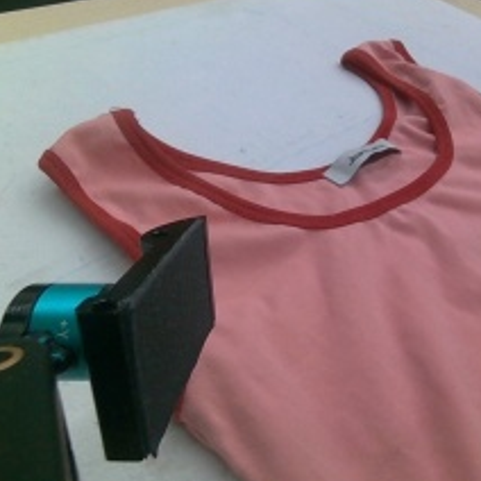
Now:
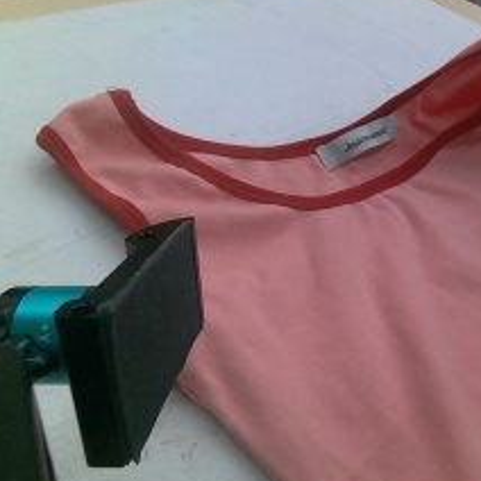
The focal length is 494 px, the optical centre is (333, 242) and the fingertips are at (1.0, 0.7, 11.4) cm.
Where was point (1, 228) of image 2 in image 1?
[4, 256]
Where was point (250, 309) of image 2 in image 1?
[259, 340]
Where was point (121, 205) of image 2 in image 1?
[124, 230]
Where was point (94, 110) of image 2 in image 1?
[96, 131]
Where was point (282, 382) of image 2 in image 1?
[292, 419]
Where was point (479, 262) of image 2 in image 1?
out of view
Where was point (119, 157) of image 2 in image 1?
[123, 180]
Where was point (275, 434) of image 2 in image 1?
[285, 476]
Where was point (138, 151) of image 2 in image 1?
[142, 172]
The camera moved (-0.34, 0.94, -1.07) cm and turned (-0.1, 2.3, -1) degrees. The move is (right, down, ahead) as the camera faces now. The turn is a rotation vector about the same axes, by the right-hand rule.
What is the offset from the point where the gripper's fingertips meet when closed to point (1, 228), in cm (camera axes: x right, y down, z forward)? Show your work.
Match in image 1: (4, 256)
Lens distortion: small
With the camera's turn undone = (4, 256) rotated by (0.1, -2.3, 1) degrees = (-26, 249)
Disparity in x = -26 - 1 = -27 px
Pixels from centre = -26 - 333 = -359 px
Depth = (focal length · move right - pixels from centre · move ahead) / disparity = (494 · (-0.34) - (-359) · (-1.07)) / (-27) = (-167.96 - 384.13) / (-27) = -552.09 / (-27) = 20.4 cm
Right of the camera ≈ -13.9 cm
Down from the camera ≈ -0.6 cm
Offset = (right, down, depth) - fingertips = (-13.9, -0.6, 20.4) - (1.0, 0.7, 11.4) = (-14.9, -1.3, 9.0) cm
Between the fingers? no
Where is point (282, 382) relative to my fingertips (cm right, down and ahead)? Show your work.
Match in image 1: (292, 419)
Lens distortion: small
With the camera's turn undone = (292, 419) rotated by (0.1, -2.3, 1) degrees = (269, 418)
Disparity in y = 418 - 382 = 36 px
Pixels from centre = 418 - 242 = 176 px
Depth = (focal length · move down - pixels from centre · move ahead) / disparity = (494 · 0.94 - 176 · (-1.07)) / 36 = (464.36 - (-188.32)) / 36 = 652.68 / 36 = 18.1 cm
Right of the camera = (x - centre x) · depth / focal length = (282 - 333) · 18.1 / 494 = -1.9 cm
Down from the camera = (y - centre y) · depth / focal length = (382 - 242) · 18.1 / 494 = 5.1 cm
Offset = (right, down, depth) - fingertips = (-1.9, 5.1, 18.1) - (1.0, 0.7, 11.4) = (-2.9, 4.4, 6.7) cm
Between the fingers? no
